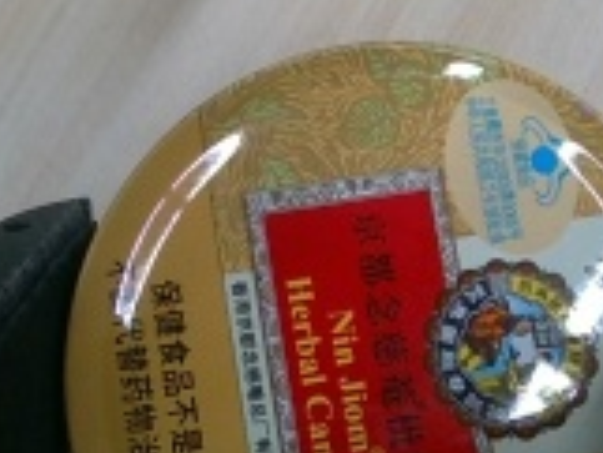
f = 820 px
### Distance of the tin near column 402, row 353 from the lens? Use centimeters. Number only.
7.6

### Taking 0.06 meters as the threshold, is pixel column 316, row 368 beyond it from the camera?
yes

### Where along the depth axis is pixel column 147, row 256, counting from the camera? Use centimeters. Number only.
7.6

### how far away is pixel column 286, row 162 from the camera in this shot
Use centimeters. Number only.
7.7

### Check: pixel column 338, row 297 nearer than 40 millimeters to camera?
no

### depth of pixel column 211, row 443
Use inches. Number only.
2.9

